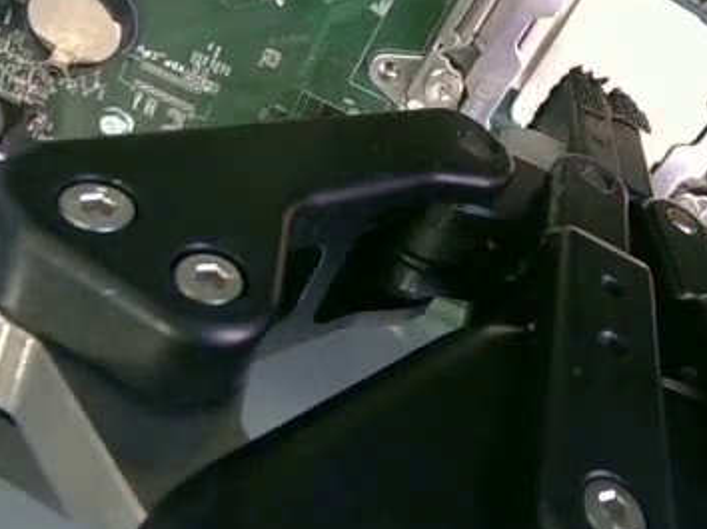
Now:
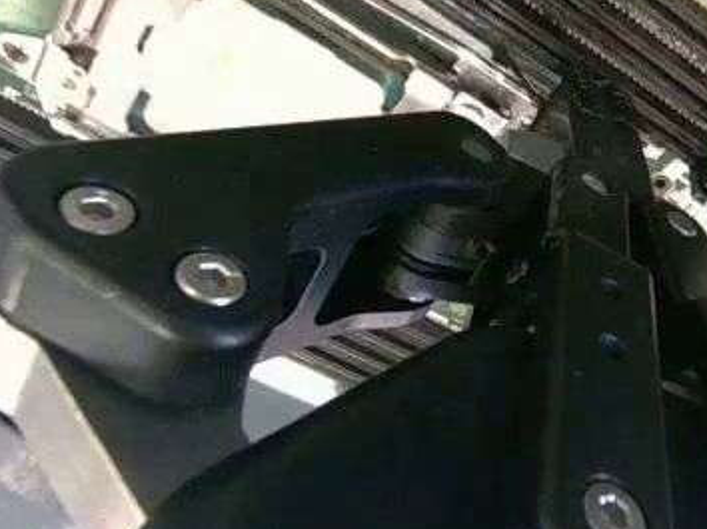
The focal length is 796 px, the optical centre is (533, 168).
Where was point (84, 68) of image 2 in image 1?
[463, 72]
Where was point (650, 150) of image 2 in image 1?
out of view
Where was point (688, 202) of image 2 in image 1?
out of view
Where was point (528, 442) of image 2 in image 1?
on the gripper
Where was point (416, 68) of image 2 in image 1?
out of view
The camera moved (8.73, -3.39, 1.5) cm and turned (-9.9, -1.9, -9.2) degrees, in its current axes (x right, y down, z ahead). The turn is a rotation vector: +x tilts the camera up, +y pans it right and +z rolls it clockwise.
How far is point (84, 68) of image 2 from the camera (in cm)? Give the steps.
Match in image 1: (463, 72)
Lens distortion: small
With the camera's turn undone = (463, 72) rotated by (9.9, 1.9, 9.2) degrees = (515, -79)
Parallax in x = 515 - 84 = 431 px
Pixels from centre = 515 - 533 = -18 px
Depth = (focal length * move right - pixels from centre * move ahead) / parallax = (796 * 8.73 - (-18) * 1.5) / 431 = (6949.08 - (-27)) / 431 = 6976.08 / 431 = 16.2 cm
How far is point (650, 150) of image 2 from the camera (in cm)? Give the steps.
Match in image 1: out of view, so can't triangulate
Estimated depth: about 17.0 cm
